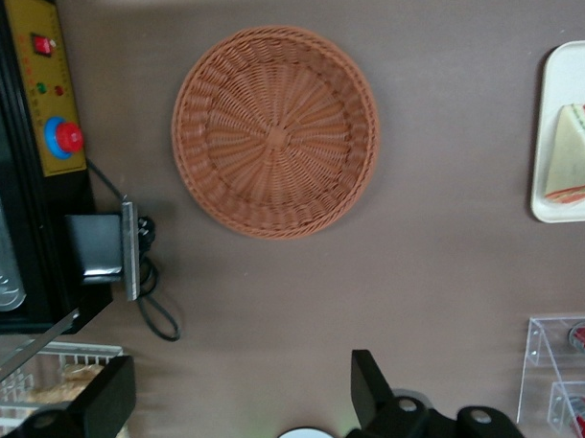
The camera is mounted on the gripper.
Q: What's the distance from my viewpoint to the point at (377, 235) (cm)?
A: Looking through the camera, the point at (377, 235) is about 60.8 cm away.
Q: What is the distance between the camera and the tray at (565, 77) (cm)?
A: Relative to the camera, the tray at (565, 77) sits at a depth of 53.6 cm.
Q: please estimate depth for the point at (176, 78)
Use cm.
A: The point at (176, 78) is at a depth of 56.3 cm.
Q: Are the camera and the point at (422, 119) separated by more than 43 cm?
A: yes
